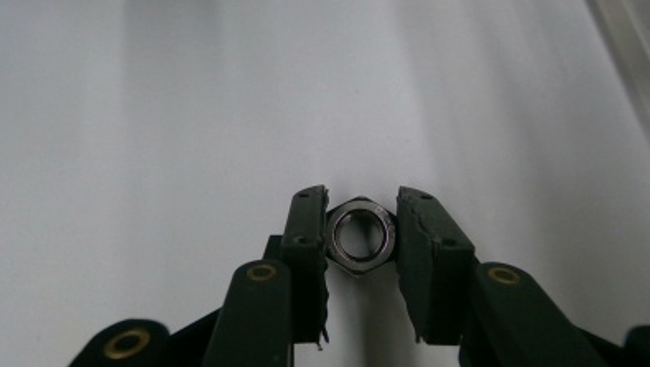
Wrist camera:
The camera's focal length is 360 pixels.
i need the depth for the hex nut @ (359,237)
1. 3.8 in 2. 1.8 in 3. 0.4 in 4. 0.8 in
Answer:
1
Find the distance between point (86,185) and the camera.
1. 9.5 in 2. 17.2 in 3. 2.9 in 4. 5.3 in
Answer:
4
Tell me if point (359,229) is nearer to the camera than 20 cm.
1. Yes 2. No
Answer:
1
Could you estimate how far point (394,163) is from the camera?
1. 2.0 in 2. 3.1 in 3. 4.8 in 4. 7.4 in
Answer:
3
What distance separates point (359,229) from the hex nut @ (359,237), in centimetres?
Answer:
0.2 cm
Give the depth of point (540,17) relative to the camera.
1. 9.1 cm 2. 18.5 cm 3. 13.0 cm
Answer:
3
